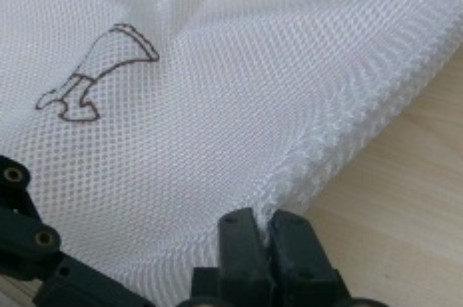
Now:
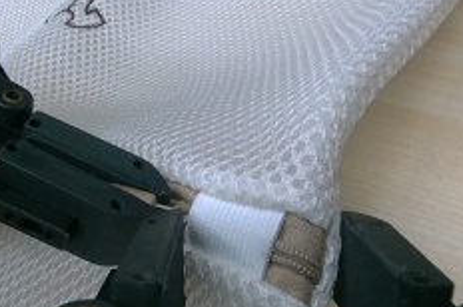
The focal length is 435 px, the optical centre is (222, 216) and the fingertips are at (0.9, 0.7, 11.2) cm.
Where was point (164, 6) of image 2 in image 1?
[158, 102]
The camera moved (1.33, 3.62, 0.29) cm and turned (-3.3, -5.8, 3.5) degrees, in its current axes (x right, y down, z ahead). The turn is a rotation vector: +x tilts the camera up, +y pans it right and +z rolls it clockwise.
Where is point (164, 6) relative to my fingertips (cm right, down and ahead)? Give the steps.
In image 1: (158, 102)
Lens distortion: small
With the camera's turn undone = (158, 102) rotated by (3.3, 5.8, -3.5) degrees = (194, 79)
Shift in y = 79 - 6 = 73 px
Pixels from centre = 79 - 216 = -137 px
Depth = (focal length · move down - pixels from centre · move ahead) / shift = (435 · 3.62 - (-137) · 0.29) / 73 = (1574.7 - (-39.73)) / 73 = 1614.43 / 73 = 22.1 cm
Right of the camera = (x - centre x) · depth / focal length = (164 - 222) · 22.1 / 435 = -2.9 cm
Down from the camera = (y - centre y) · depth / focal length = (6 - 216) · 22.1 / 435 = -10.7 cm
From the fingertips = (right, down, depth) - fingertips = (-2.9, -10.7, 22.1) - (0.9, 0.7, 11.2) = (-3.8, -11.4, 10.9) cm
Between the fingers? no
